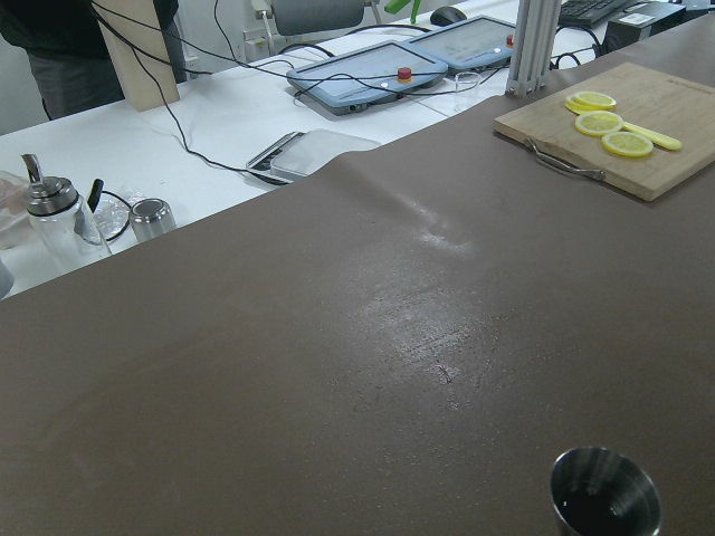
### Estimate how far from the lens the point at (139, 68) is. A rough figure will do. Write numbers in words.
Nine hundred thirty-eight millimetres

### The point at (127, 380) — depth? A rough figure will do. Write numbers in words.
Three hundred twenty-three millimetres

### Does the gap between the lens and the point at (260, 420) exceed 700 millimetres? Return a boolean.
False

### Work out how far the point at (127, 380) is from the point at (501, 405). A rough figure will do. Write numbers in words.
Two hundred thirty-four millimetres

### Which is closer to where the photo was taken from, the point at (129, 439) or the point at (351, 155)?
The point at (129, 439)

### I'd like the distance from the camera to the point at (501, 405). A rough figure will do. Write numbers in words.
Three hundred twenty-nine millimetres

### How much distance separates the camera from the point at (66, 439)? A rough figure will do. Write numbers in words.
Two hundred ninety-six millimetres

### What's the length of the vector from the point at (260, 420) to the point at (139, 68)? A rough figure will do. Write numbers in words.
Eight hundred forty-eight millimetres

